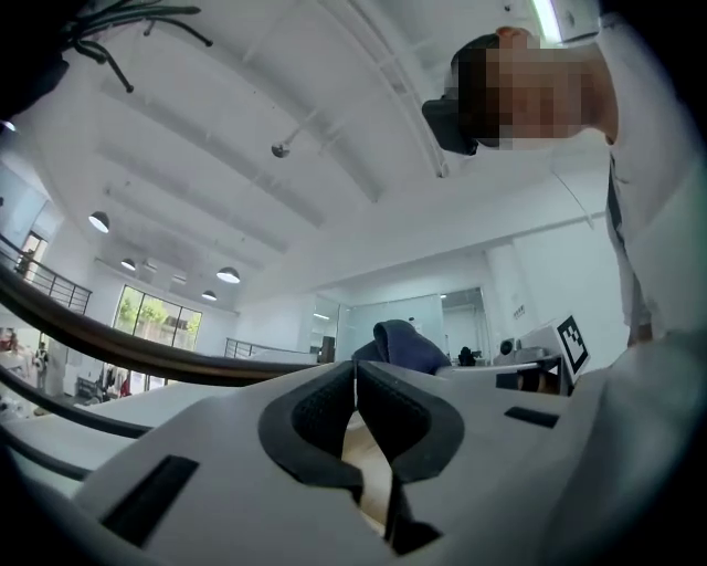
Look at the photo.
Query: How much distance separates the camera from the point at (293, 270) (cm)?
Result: 480.8
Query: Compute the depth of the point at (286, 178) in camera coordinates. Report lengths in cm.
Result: 323.5
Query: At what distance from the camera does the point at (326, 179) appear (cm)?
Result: 332.2
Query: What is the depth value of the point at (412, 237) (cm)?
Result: 285.9
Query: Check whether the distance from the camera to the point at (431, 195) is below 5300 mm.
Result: yep
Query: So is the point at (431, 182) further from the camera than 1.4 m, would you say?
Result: yep
